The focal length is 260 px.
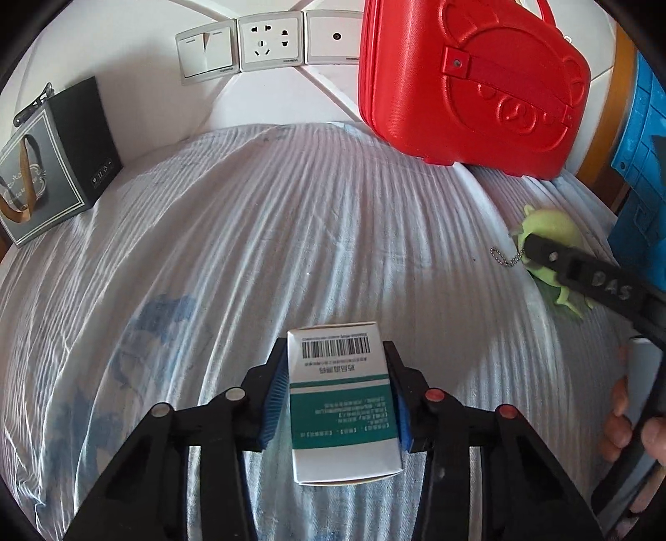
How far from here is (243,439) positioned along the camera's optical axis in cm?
6.1

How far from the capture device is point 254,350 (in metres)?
0.126

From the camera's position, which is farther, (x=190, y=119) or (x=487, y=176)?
(x=190, y=119)

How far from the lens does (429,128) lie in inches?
7.83

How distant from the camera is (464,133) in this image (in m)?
0.198

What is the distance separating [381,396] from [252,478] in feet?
0.238

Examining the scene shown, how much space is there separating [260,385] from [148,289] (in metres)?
0.122

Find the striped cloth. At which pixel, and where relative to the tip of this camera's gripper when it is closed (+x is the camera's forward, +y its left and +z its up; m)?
[291, 233], offset (0.047, 0.028, 0.069)

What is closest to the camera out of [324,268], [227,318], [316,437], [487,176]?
[316,437]

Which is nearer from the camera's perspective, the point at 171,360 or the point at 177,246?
the point at 171,360

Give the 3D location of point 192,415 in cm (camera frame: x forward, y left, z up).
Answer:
(6.6, 4.6, -4.4)

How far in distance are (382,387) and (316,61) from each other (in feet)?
1.202

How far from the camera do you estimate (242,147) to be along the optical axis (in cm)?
25.8

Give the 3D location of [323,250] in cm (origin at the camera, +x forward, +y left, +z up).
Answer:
(16.8, 0.5, 2.1)

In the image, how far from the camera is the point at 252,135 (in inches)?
11.35

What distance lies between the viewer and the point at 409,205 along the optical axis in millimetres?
201

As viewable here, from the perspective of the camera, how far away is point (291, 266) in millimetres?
160

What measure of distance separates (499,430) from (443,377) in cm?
6.4
